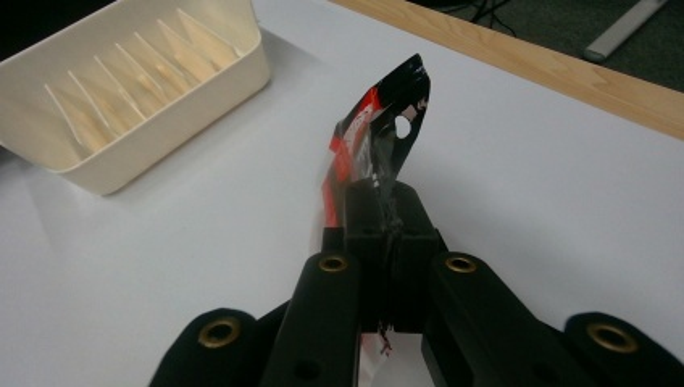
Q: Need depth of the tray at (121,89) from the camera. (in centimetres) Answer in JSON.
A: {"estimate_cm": 38.9}
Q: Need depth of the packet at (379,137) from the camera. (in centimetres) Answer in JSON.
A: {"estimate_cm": 11.7}
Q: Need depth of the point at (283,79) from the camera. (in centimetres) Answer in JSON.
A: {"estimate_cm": 38.7}
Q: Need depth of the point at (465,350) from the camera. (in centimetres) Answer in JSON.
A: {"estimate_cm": 5.7}
